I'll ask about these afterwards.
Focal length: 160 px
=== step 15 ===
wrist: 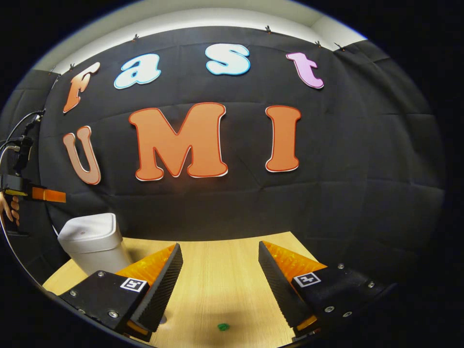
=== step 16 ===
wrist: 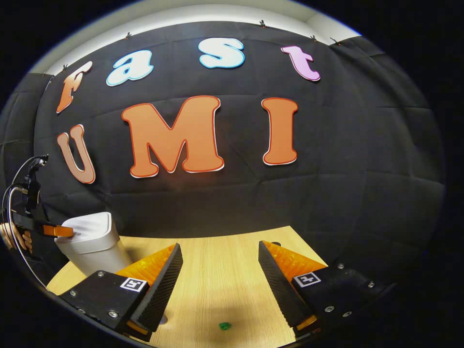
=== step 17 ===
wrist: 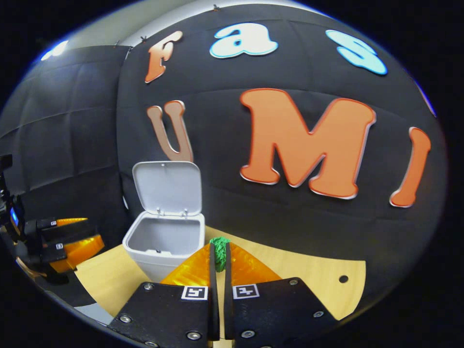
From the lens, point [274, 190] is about 48.9 centimeters away.
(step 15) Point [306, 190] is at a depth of 67.9 centimeters.
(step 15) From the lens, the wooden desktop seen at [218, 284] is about 39.6 centimeters away.
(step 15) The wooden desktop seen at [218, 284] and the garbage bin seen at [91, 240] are 42.8 centimeters apart.
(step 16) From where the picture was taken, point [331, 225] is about 76.0 centimeters away.
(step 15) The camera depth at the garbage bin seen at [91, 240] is 22.3 centimeters.
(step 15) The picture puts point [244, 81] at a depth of 52.3 centimeters.
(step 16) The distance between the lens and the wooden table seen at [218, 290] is 35.8 centimeters.
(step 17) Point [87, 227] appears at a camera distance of 50.2 centimeters.
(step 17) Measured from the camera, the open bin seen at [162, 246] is 46.9 centimeters away.
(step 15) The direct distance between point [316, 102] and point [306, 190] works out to 49.6 centimeters.
